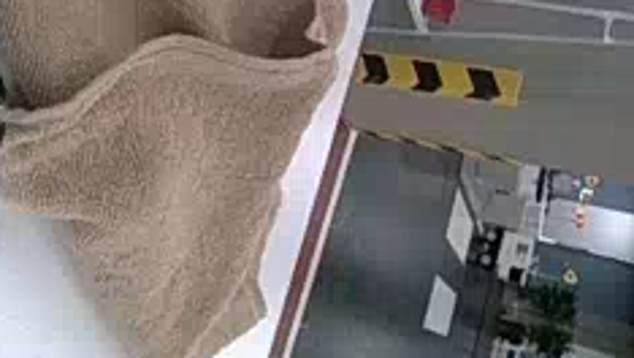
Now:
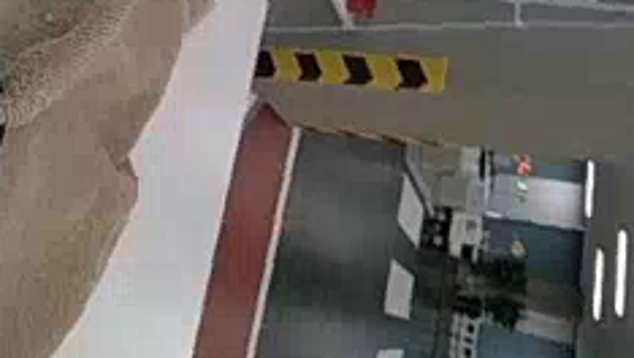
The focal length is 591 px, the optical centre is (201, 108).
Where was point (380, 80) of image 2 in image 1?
[450, 88]
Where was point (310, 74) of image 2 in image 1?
[376, 77]
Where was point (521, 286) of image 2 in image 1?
[570, 316]
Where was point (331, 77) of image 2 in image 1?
[399, 81]
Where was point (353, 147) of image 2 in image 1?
[407, 156]
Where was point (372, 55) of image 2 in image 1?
[444, 62]
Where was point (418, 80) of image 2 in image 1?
[490, 91]
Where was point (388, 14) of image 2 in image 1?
[466, 21]
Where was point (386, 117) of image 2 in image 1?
[451, 128]
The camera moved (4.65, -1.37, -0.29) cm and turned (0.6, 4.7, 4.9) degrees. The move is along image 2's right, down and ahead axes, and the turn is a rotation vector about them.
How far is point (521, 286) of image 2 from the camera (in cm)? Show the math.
Same point in image 1: (570, 316)
Lens distortion: small
Corrected for the turn = (570, 316) rotated by (-0.6, -4.7, -4.9) degrees = (523, 284)
Disparity in x = 523 − 521 = 2 px, too small to triangulate
Depth by eye ≈ 1207.9 cm
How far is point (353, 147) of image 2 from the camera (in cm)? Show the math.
Same point in image 1: (407, 156)
Lens distortion: small
Corrected for the turn = (407, 156) rotated by (-0.6, -4.7, -4.9) degrees = (358, 146)
Disparity in x = 358 − 353 = 5 px, too small to triangulate
Depth by eye ≈ 440.6 cm
